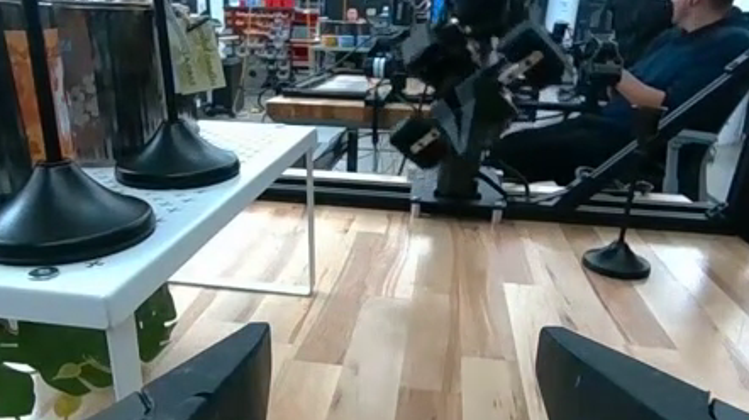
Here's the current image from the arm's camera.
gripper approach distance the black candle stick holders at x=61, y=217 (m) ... 0.114
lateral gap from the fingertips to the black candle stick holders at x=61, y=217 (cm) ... left by 13.0
